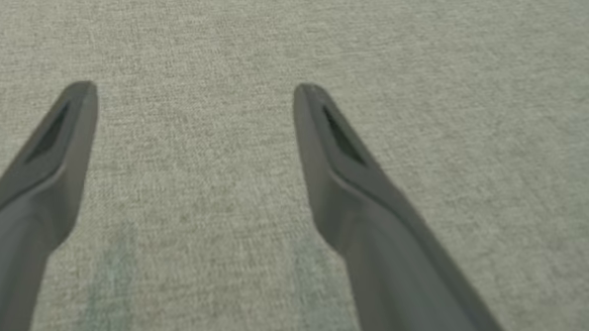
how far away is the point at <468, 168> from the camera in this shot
About 0.166 metres.
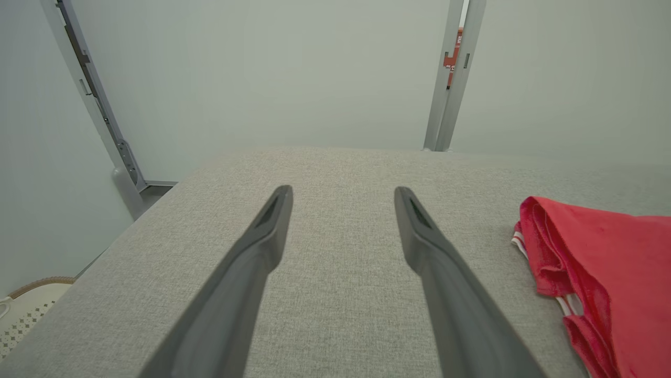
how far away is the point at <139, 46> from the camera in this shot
About 0.682 metres.
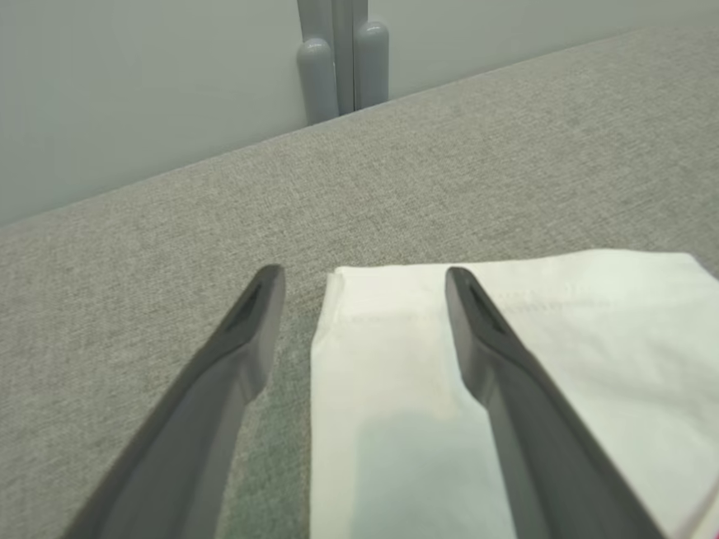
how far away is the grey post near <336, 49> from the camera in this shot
About 0.447 metres.
